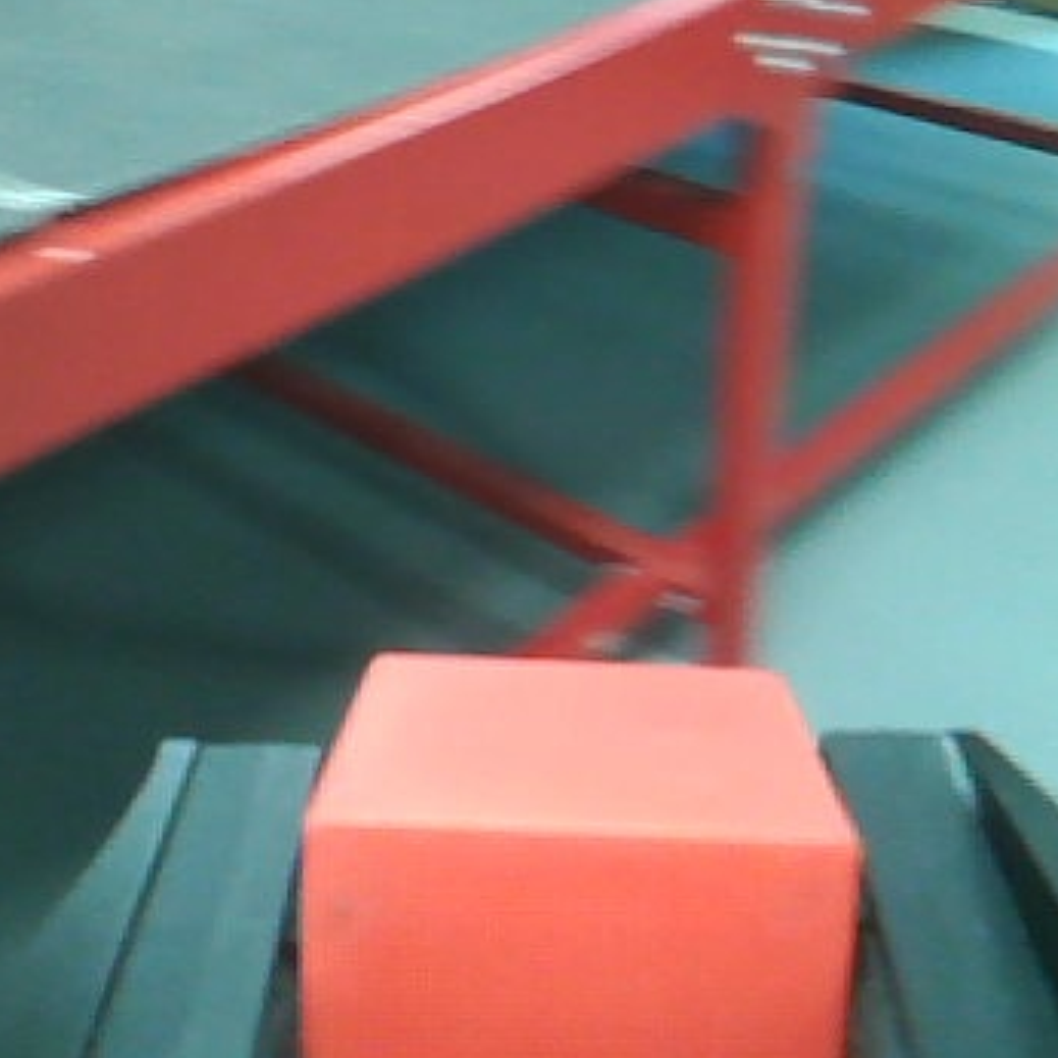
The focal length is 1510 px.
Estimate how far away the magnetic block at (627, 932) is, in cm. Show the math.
Real span ≈ 3.6 cm
Endpoints: (298, 932), (857, 932)
Apparent span = 857 - 298 = 559 px
Depth = focal length × real span / apparent span = 1510 × 3.6 / 559 = 9.7 cm
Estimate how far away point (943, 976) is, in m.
0.090
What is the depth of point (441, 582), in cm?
169.3
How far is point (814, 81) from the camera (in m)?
1.076
